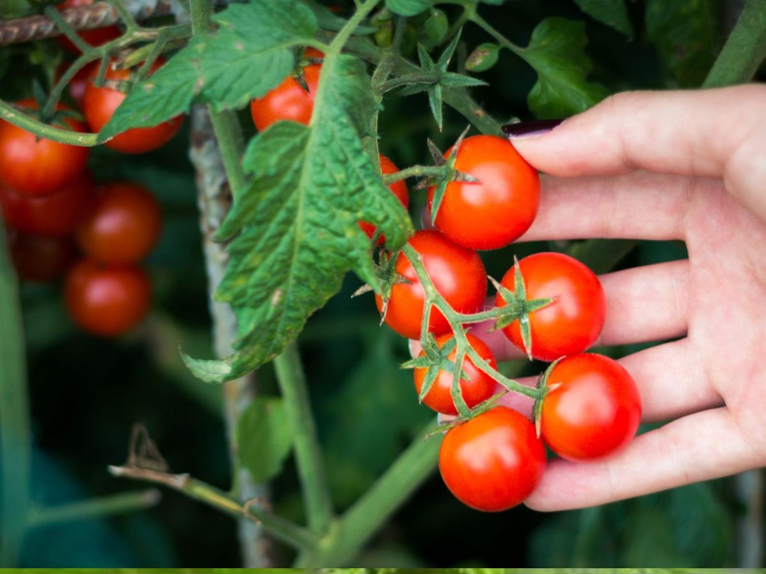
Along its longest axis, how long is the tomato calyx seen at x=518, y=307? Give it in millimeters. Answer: about 27 millimetres
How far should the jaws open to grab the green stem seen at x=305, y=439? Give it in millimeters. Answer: about 7 millimetres
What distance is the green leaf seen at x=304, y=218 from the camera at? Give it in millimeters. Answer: about 271 millimetres
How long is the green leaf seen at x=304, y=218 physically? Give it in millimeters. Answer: about 77 millimetres
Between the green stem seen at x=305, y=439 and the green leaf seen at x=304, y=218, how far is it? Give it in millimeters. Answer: about 124 millimetres
